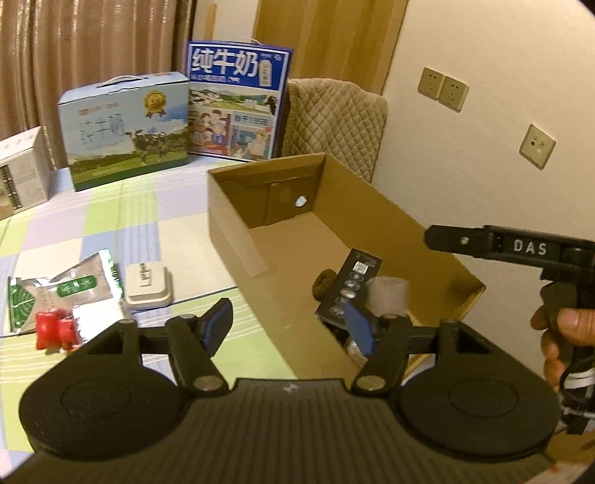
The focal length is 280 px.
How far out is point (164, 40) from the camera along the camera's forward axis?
0.948 meters

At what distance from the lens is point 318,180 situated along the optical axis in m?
0.493

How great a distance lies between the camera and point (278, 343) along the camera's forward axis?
31.0cm

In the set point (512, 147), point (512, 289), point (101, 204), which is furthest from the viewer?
point (512, 289)

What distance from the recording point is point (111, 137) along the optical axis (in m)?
0.438

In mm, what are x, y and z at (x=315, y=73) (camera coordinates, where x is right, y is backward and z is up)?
(68, -691, 470)

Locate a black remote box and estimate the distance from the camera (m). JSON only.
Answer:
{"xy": [349, 283], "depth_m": 0.314}

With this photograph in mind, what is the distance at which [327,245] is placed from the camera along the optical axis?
0.481 metres

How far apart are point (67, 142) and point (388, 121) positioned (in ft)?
3.087

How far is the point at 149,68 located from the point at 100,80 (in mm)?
267

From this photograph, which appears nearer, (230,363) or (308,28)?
(230,363)

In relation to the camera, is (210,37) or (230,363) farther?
(210,37)

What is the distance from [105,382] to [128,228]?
44.1cm

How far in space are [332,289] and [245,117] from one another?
440 mm

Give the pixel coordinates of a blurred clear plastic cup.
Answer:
(386, 298)

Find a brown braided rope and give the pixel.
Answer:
(322,285)

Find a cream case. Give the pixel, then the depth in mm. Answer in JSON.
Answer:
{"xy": [147, 285], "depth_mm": 321}

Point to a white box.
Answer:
(20, 171)

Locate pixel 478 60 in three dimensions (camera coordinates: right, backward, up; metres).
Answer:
(0.517, -0.523, 0.493)

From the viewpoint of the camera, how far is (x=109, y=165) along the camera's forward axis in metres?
0.471

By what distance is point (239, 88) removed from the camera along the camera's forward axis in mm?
523

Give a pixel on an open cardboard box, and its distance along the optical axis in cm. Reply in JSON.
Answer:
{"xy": [238, 231], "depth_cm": 30.4}

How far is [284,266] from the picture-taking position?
1.416ft
